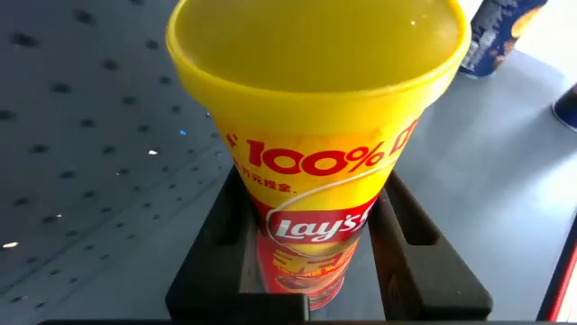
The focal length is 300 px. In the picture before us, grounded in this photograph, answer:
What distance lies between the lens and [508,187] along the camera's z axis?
30.8cm

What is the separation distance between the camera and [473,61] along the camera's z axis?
1.273 ft

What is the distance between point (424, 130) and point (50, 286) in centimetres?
39.4

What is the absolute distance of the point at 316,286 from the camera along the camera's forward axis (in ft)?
0.413

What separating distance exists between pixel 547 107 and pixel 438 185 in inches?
8.62

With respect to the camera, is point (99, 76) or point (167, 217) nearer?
point (99, 76)

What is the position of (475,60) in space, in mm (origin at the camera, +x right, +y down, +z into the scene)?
(243, -142, 386)

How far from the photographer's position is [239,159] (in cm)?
7.3

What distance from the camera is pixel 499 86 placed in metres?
0.404

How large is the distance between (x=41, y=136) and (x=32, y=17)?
0.218ft

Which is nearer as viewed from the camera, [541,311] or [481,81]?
[541,311]

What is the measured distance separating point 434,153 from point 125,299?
1.094 ft

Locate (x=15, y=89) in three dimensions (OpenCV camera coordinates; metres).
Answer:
(-0.141, -0.040, 0.148)

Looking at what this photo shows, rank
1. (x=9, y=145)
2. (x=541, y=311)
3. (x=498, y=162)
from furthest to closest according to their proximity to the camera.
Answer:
(x=498, y=162), (x=541, y=311), (x=9, y=145)

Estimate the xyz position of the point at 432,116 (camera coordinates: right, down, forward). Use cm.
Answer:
(17.5, -6.4, 36.4)

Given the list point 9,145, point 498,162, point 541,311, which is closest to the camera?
point 9,145

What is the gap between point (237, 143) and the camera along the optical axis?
0.217 ft

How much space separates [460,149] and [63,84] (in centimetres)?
36.6

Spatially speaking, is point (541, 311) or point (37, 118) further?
point (541, 311)

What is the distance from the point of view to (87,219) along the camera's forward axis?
0.726 feet

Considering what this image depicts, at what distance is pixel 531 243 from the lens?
273 millimetres

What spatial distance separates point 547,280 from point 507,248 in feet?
0.116

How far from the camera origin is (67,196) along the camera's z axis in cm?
20.0
